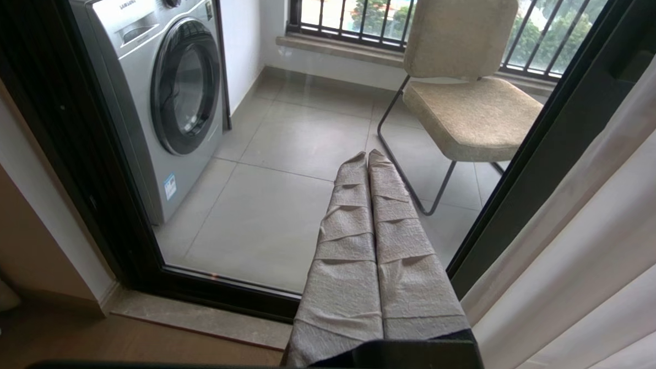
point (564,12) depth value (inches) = 63.9
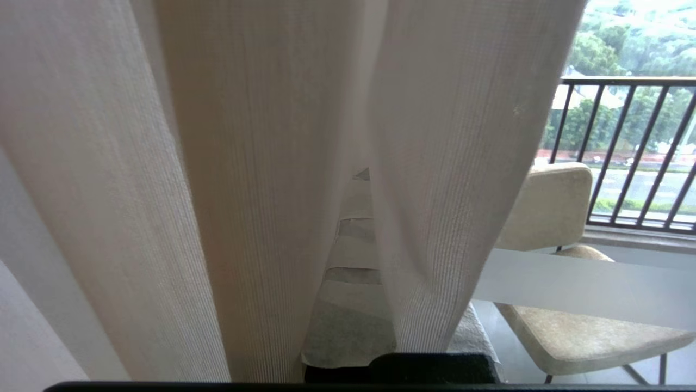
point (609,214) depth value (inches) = 68.6
